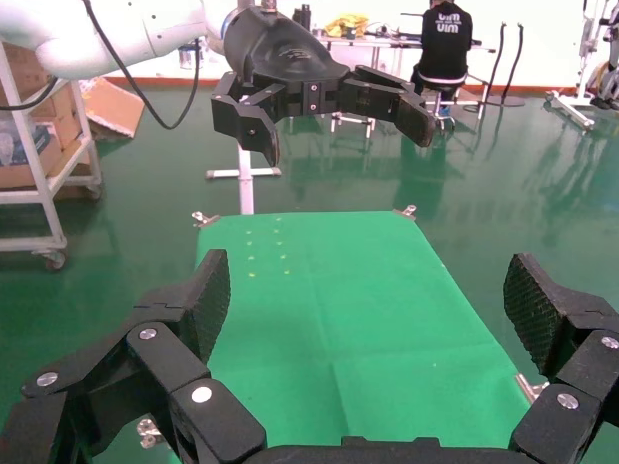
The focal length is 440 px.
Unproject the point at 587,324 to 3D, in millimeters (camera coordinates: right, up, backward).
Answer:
(69, -23, -103)

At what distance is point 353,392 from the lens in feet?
2.340

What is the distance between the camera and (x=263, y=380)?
745 millimetres

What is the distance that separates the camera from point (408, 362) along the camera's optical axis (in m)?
0.762

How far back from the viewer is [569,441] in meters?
0.070

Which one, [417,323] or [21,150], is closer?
[417,323]

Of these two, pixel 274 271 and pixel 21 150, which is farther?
pixel 21 150

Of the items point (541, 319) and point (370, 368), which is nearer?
point (541, 319)

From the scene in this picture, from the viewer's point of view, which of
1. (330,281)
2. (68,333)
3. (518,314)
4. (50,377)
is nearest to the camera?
(50,377)

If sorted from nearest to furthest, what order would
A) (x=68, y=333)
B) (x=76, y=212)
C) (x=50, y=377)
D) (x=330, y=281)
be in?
1. (x=50, y=377)
2. (x=330, y=281)
3. (x=68, y=333)
4. (x=76, y=212)

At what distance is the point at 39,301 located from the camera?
1.782m

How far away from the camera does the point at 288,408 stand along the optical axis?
69.2 cm

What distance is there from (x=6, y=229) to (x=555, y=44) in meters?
4.374

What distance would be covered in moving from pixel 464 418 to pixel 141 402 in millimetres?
670

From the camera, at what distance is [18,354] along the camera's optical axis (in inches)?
61.10

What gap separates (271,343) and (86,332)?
3.636 feet

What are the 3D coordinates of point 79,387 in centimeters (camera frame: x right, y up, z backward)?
(-4.7, -3.2, -9.1)

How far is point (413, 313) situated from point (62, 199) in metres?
2.287

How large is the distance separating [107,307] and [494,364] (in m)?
1.487

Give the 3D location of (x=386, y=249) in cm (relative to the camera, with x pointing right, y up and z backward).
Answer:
(19.0, -4.3, -105.9)

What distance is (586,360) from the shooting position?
0.293 feet

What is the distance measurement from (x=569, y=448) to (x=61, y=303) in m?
1.993

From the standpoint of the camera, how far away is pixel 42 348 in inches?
61.86
